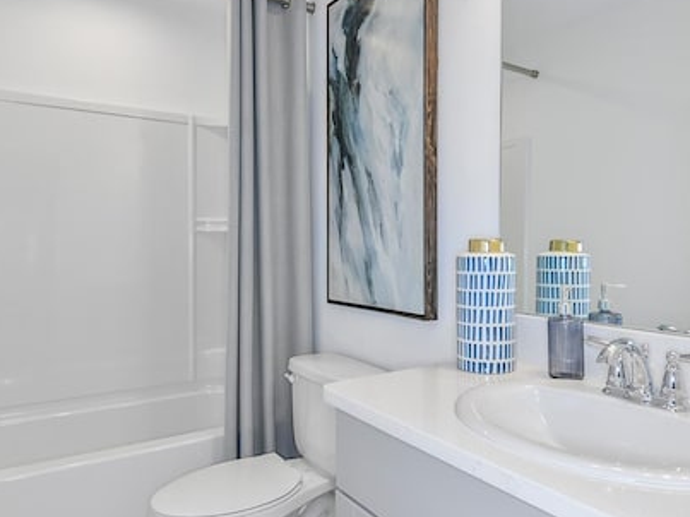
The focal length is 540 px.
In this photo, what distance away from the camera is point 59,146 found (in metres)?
2.55

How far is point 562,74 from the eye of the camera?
1.26 metres

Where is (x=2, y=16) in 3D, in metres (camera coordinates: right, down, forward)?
(-1.47, -1.05, 2.42)

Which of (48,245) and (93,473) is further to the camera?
(48,245)

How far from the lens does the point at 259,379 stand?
2.03 meters

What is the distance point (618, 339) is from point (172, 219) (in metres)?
2.31

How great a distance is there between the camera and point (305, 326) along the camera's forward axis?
6.93 feet

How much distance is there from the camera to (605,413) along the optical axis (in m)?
0.99

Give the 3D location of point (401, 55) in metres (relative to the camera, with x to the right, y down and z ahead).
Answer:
(0.17, -0.61, 1.62)

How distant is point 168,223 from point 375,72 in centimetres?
153

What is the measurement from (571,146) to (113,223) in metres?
2.19

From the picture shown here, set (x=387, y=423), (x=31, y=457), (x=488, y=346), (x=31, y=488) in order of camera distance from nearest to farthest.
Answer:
(x=387, y=423)
(x=488, y=346)
(x=31, y=488)
(x=31, y=457)

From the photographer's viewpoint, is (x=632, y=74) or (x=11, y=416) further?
(x=11, y=416)

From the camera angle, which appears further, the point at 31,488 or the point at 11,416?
the point at 11,416

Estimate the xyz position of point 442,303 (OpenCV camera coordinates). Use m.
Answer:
(0.28, 0.13, 1.55)

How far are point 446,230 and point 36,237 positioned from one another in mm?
1931

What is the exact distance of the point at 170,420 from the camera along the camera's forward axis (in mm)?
2754

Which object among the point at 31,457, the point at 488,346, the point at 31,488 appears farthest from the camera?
the point at 31,457

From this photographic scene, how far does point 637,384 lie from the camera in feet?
3.29

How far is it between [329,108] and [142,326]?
1.50 m

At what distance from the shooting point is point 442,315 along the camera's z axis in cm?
155

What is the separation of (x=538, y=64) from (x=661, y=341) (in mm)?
712

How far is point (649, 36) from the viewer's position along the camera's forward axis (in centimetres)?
107
